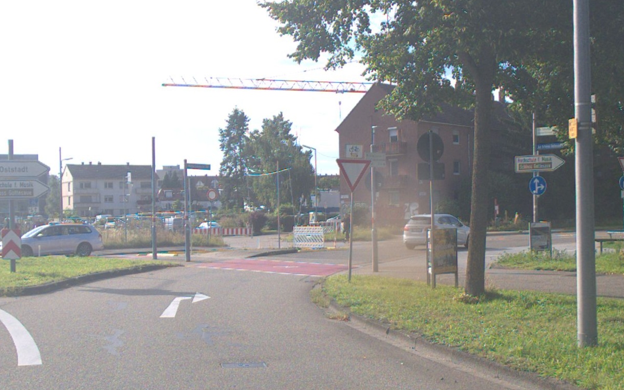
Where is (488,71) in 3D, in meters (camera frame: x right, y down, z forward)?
(2.99, -2.00, 14.24)

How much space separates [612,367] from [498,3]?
16.3 ft

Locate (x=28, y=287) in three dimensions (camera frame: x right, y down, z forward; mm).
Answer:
(-6124, 1903, 17948)

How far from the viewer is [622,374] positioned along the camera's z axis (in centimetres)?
738

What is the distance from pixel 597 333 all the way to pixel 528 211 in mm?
67583

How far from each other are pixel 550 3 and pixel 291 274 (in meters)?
13.9

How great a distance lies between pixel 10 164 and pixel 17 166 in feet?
0.60

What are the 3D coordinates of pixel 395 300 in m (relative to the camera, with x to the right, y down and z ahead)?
(1.46, 1.75, 14.53)

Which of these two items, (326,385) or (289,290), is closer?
(326,385)

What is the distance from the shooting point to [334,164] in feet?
62.9

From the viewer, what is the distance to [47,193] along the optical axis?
22036 millimetres

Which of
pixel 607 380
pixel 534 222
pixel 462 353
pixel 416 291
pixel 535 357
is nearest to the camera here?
pixel 607 380

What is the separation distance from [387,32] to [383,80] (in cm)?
190

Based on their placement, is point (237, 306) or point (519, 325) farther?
point (237, 306)

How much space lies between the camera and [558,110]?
52.2 feet

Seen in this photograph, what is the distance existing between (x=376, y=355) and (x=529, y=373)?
2267mm

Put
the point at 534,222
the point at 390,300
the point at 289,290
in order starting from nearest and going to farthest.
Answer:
1. the point at 390,300
2. the point at 289,290
3. the point at 534,222

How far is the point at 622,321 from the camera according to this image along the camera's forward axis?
36.5ft

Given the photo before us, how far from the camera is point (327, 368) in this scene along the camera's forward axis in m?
8.80

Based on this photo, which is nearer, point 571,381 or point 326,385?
point 571,381

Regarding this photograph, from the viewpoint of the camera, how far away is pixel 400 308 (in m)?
13.2

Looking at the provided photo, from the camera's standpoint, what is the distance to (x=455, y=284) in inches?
692

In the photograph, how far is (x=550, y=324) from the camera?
11.1 meters
